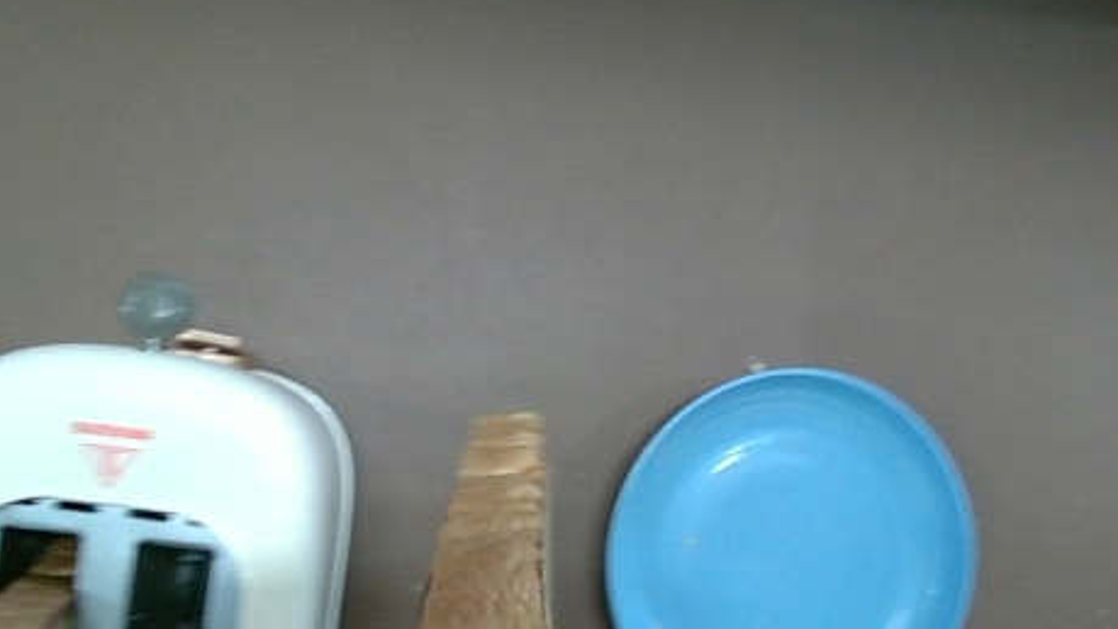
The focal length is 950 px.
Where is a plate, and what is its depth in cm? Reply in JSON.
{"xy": [792, 549], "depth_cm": 50.3}
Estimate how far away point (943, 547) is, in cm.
50.4
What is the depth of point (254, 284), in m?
0.46
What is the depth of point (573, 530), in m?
0.49
